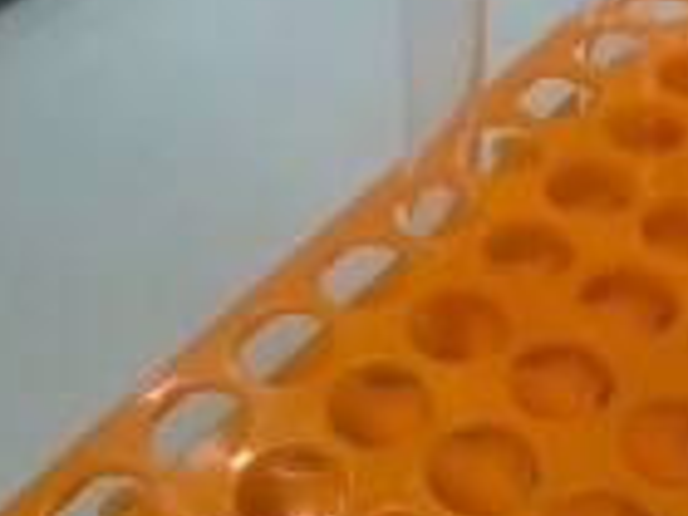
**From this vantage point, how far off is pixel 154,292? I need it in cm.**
28.5

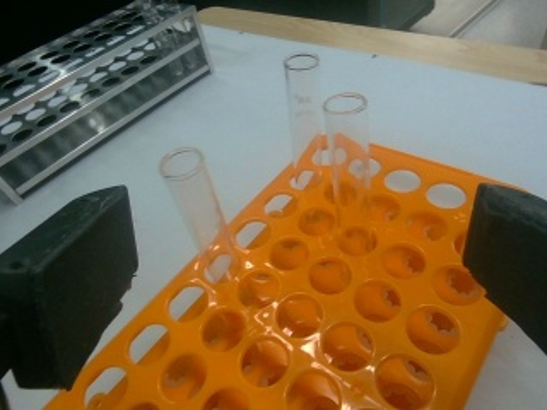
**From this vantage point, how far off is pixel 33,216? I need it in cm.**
30.6

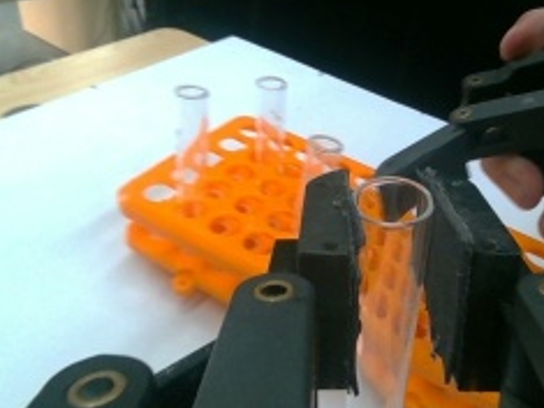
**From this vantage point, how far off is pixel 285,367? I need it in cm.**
5.8

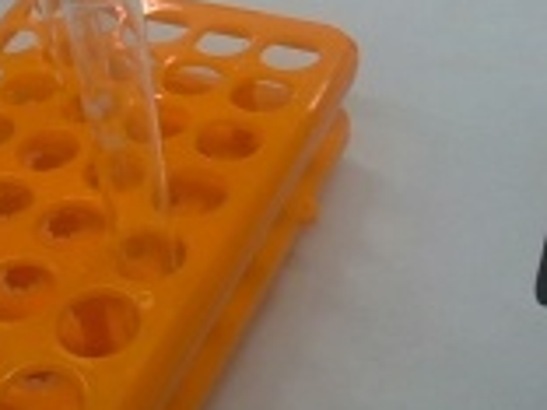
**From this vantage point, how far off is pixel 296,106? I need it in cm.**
21.8

